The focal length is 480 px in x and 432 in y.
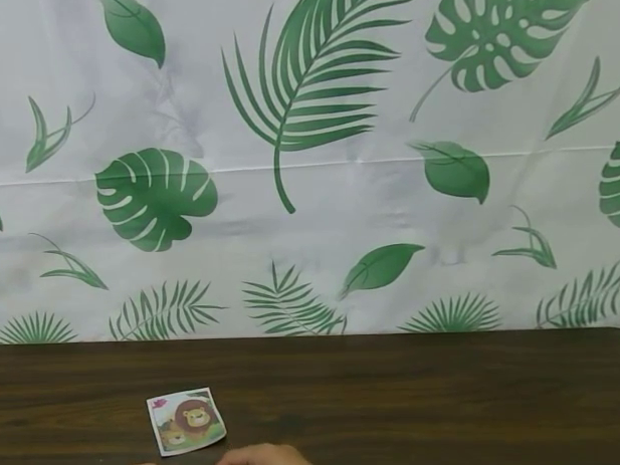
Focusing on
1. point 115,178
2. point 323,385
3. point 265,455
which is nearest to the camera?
point 265,455

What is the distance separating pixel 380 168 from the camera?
2.049ft

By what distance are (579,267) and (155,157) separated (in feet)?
1.921

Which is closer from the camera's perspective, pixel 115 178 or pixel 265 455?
pixel 265 455

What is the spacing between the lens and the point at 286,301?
678 mm

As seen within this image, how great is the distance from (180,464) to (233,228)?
0.315 meters

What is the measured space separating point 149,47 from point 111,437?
18.56 inches

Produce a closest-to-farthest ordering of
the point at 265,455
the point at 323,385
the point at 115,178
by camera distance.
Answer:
1. the point at 265,455
2. the point at 115,178
3. the point at 323,385

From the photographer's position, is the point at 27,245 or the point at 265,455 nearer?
the point at 265,455

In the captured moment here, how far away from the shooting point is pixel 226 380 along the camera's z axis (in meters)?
0.605

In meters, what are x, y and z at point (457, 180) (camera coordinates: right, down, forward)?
(0.167, -0.067, 0.653)

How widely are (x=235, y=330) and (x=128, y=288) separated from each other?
16.5cm

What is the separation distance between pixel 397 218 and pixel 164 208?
29.2cm

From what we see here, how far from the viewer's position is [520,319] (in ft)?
2.525

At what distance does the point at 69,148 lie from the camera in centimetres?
51.3

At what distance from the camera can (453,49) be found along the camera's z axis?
0.577m

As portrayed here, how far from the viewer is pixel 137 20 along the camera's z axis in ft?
1.566

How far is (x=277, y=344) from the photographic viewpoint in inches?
27.31

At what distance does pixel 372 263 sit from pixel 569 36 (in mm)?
323

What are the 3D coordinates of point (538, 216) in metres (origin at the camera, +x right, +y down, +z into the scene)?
(0.273, -0.018, 0.702)

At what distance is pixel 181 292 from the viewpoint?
0.634 meters

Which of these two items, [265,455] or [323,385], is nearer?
[265,455]

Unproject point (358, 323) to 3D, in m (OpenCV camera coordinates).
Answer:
(0.067, 0.145, 0.717)
